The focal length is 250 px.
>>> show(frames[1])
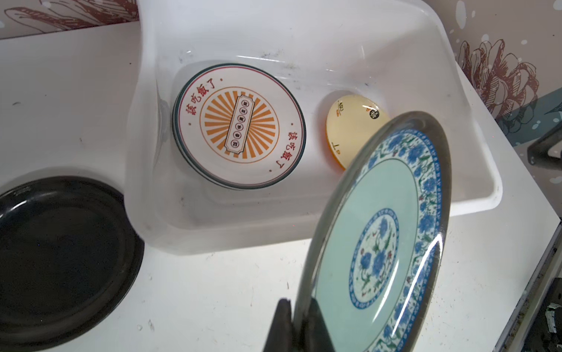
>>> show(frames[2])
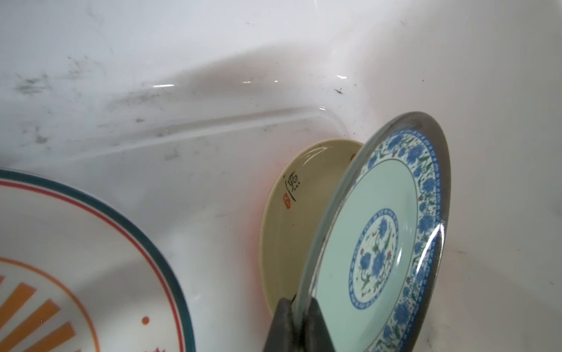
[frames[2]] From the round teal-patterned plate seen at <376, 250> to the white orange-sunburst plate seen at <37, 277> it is 16 cm.
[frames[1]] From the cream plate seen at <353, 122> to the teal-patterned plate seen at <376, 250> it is 33 cm.
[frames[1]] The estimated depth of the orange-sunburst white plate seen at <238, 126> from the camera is 36 cm.
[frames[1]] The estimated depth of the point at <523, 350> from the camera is 43 cm.
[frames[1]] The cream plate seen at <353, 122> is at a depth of 44 cm.
